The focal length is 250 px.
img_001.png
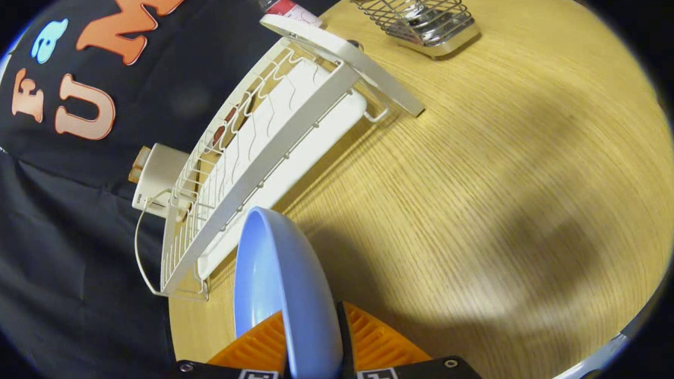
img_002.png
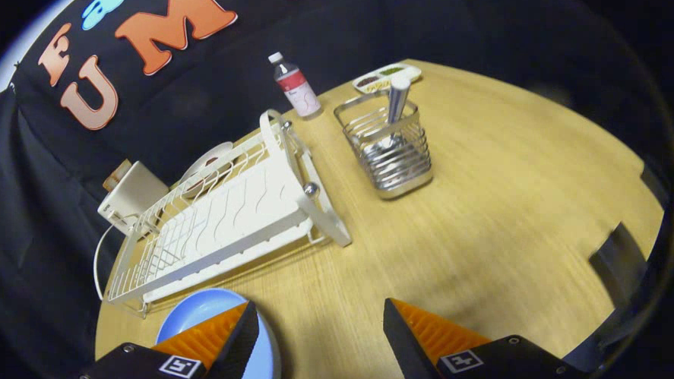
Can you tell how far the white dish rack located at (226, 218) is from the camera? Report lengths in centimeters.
39.6 centimetres
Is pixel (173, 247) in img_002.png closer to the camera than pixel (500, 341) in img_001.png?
No
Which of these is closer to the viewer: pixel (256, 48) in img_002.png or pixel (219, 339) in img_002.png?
Pixel (219, 339) in img_002.png
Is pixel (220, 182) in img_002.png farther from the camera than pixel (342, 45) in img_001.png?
Yes
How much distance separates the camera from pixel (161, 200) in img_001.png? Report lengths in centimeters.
49.1 centimetres
